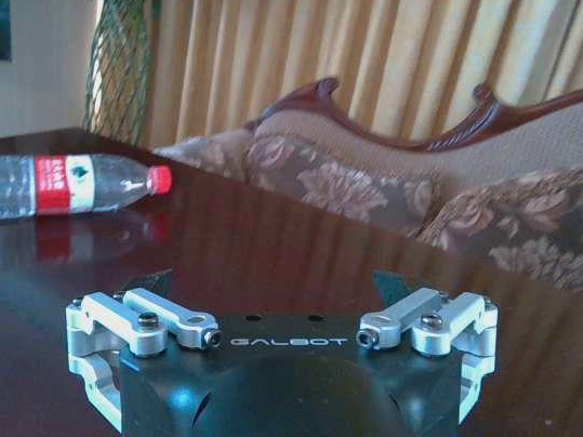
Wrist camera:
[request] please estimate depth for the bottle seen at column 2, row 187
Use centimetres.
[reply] 40.1
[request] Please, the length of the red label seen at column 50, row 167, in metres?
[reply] 0.059
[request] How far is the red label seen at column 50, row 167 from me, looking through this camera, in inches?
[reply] 16.8
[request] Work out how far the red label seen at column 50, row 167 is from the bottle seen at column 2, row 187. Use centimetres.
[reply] 4.7
